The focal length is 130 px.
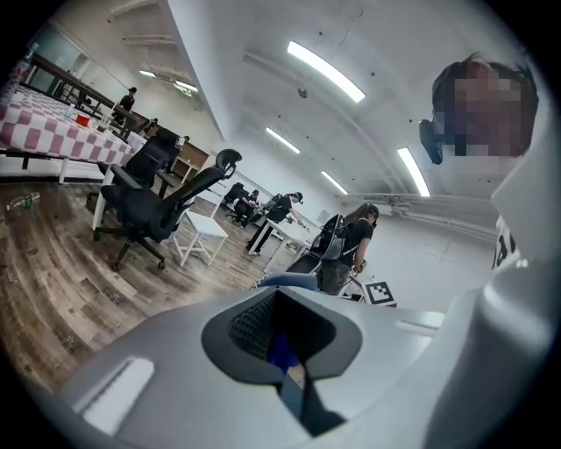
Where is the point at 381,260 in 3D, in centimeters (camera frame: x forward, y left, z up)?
(301.0, -293.8, -111.7)

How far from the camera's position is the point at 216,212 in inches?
145.31

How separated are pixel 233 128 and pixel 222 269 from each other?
16.000ft

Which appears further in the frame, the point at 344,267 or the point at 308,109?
the point at 308,109

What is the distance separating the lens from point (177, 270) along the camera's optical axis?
3.337 feet

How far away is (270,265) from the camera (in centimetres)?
213.1

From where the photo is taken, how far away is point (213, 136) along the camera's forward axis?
4244 millimetres

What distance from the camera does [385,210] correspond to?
11.355ft

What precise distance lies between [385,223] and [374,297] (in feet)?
15.371

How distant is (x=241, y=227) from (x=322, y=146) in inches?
141.10

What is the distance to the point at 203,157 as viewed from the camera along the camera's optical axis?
4.461 meters

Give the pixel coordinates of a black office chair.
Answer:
(158,203)

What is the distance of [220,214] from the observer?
12.424 feet

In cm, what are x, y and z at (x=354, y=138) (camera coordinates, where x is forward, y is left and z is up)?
(251.5, -182.8, 190.2)

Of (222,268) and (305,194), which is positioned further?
(305,194)

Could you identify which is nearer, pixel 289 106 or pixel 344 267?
pixel 344 267

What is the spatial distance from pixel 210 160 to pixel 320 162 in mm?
4167

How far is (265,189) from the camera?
513.4 centimetres
